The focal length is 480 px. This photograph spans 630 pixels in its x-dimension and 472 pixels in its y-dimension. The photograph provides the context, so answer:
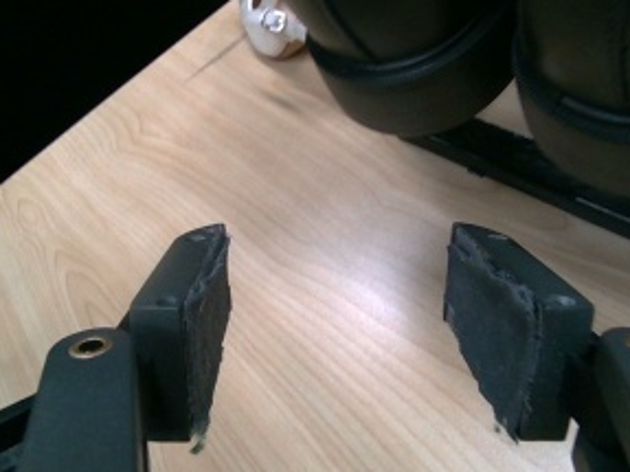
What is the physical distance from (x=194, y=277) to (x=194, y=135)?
0.340 m

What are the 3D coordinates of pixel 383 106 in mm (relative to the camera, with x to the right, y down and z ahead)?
(24, -46, 170)

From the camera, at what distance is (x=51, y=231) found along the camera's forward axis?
0.382 meters

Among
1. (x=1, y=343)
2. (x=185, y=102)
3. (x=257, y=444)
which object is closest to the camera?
(x=257, y=444)

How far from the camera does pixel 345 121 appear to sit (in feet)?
1.145

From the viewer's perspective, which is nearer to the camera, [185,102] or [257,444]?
[257,444]

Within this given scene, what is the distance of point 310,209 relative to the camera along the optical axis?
1.022 feet

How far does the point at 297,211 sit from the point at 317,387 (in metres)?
0.118

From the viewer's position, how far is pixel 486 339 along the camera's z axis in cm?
8.7

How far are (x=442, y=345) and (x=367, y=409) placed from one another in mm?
48

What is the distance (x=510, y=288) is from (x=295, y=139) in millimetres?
292

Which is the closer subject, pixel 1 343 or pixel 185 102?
pixel 1 343

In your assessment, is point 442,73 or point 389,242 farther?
point 389,242

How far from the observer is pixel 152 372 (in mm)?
71

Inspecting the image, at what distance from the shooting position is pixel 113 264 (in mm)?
339

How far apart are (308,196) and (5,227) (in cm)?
28.2

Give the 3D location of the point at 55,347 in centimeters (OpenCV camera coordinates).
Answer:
(-3.7, 1.6, 6.7)

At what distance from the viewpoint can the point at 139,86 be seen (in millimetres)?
471

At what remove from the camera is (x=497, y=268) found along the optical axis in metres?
0.083

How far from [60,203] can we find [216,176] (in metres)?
0.151

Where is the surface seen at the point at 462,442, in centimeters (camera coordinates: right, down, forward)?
(6.4, 9.0, 21.0)

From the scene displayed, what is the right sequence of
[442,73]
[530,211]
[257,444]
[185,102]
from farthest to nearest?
[185,102], [530,211], [257,444], [442,73]

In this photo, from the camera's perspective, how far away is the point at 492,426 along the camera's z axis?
0.689ft
